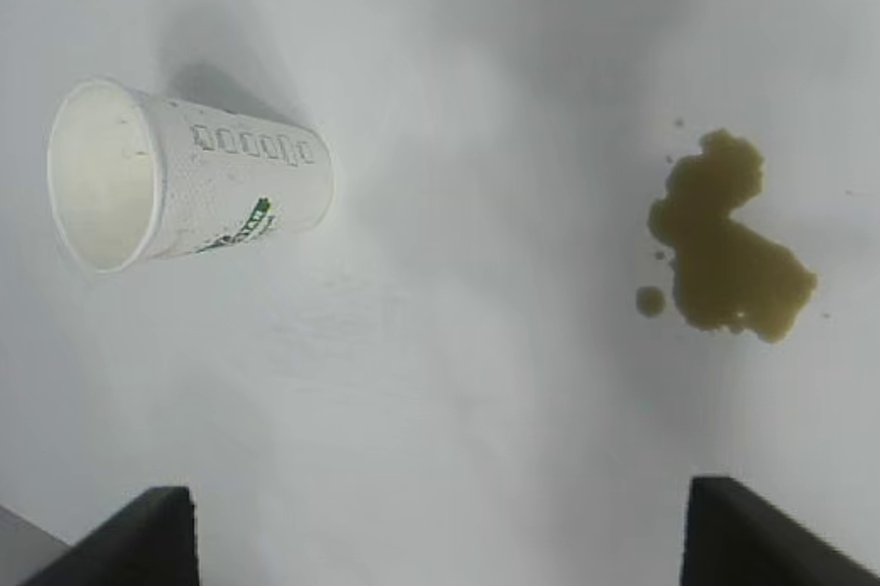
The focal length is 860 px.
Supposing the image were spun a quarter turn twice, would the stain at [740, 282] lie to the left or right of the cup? left
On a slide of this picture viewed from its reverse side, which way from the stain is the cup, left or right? right
